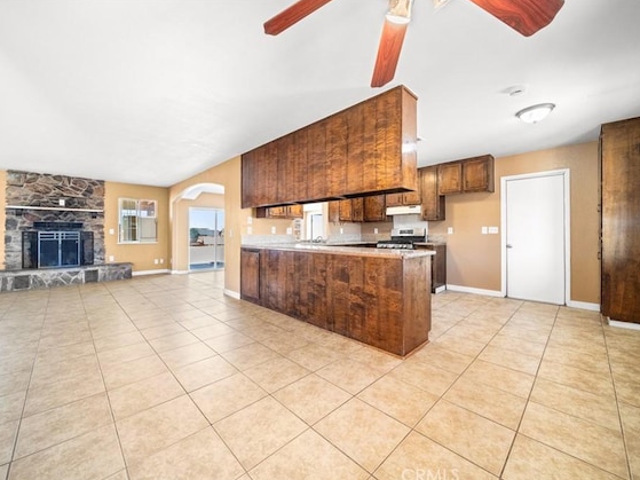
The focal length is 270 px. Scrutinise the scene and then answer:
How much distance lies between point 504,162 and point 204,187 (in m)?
6.46

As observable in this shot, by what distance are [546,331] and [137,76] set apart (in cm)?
499

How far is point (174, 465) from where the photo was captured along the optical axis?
1.30 meters

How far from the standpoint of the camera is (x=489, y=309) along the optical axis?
4.15 metres

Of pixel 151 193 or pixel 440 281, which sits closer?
pixel 440 281

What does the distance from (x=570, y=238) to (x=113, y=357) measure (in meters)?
6.17

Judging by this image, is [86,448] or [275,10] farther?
[275,10]

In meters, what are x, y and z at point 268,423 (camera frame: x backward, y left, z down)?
(-1.63, 0.32, 1.12)

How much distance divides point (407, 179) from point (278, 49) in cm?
155

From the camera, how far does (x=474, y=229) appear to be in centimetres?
524

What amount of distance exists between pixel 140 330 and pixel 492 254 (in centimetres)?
564

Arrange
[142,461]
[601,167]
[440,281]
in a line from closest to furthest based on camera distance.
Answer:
[142,461]
[601,167]
[440,281]

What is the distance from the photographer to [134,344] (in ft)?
8.86

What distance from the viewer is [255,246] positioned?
4.29 m

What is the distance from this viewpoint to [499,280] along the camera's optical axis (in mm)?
4974

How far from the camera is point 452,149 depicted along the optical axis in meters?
4.51

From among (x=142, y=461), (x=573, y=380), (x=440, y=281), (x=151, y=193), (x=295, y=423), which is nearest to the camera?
(x=142, y=461)

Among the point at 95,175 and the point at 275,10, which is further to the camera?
the point at 95,175

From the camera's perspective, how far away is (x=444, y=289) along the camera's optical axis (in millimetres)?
5464

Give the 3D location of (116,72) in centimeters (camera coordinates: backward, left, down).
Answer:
(-223, 176, -144)

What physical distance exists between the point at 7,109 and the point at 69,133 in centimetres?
75

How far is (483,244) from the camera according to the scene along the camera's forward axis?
5.15 m

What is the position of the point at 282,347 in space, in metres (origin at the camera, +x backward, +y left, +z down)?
(-2.70, 0.39, 1.08)
